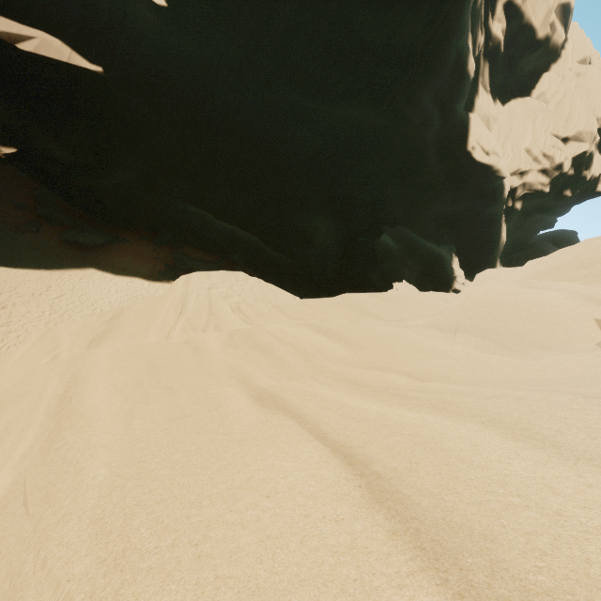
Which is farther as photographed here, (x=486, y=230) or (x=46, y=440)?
(x=486, y=230)

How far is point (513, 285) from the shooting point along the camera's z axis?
5.11m

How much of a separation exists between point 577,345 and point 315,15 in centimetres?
2915

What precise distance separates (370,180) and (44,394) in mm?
34212

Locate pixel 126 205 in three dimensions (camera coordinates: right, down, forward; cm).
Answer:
(-1500, -821, 2588)

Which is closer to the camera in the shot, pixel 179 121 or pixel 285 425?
pixel 285 425

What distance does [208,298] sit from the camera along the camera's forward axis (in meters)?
14.0

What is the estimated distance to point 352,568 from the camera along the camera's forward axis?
1.00m

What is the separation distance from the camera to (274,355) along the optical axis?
437 cm

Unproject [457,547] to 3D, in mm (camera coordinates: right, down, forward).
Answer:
(501, 789, 958)

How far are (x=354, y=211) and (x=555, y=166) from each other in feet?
116

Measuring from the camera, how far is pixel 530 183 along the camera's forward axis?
148 feet

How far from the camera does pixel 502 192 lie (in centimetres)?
4028

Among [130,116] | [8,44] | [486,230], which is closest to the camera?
[8,44]

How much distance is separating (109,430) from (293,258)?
94.5 feet

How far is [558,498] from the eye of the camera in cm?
111

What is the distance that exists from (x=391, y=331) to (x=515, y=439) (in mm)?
3456

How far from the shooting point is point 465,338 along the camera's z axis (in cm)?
408

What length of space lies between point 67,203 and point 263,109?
63.4 ft

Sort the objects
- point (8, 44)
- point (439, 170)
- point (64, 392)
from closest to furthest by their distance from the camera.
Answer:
point (64, 392) → point (8, 44) → point (439, 170)

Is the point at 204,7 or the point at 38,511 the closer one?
the point at 38,511

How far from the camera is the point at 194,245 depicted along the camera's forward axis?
30.7 meters

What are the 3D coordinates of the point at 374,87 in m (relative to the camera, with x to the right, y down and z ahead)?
(6.49, -18.71, 26.44)
